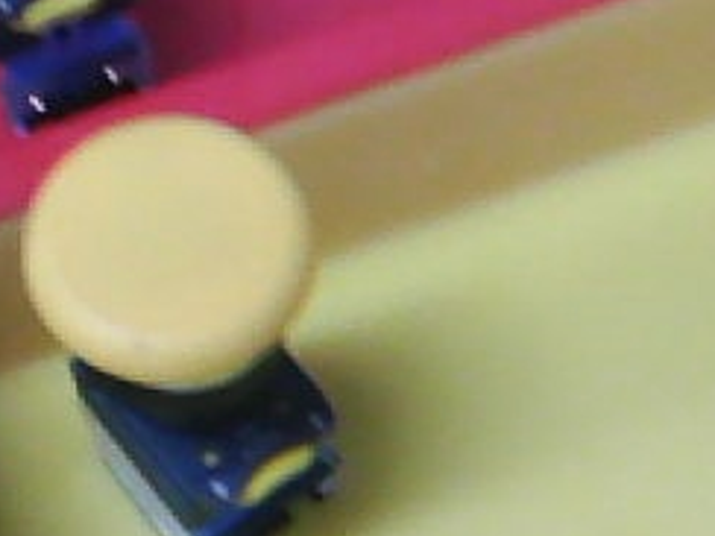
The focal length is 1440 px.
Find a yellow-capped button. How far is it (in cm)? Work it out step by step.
Location: (168, 262)
Opposite edges: (41, 185), (295, 313)
Apparent span = sqrt((295 - 41)^2 + (313 - 185)^2) = 284 px
Physical span ≈ 3.8 cm
Depth = focal length * physical span / apparent span = 1440 * 3.8 / 284 = 19.3 cm
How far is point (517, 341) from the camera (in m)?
0.263
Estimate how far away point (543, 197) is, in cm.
27.5
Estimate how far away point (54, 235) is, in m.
0.188
